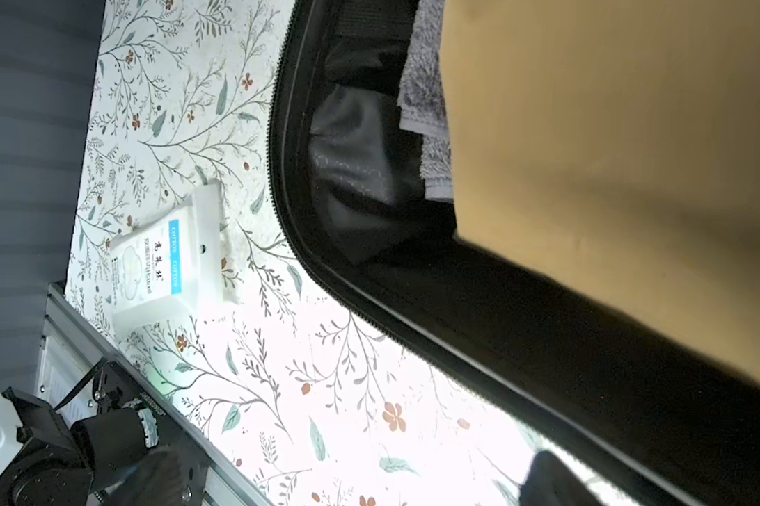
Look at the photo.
**The white flat packet at (171, 256) would linger in the frame longest under a pan in which direction, left or right?**
left

**If this photo were flipped horizontally, would the white flat packet at (171, 256) appear on the left or right side of the gripper?**
right

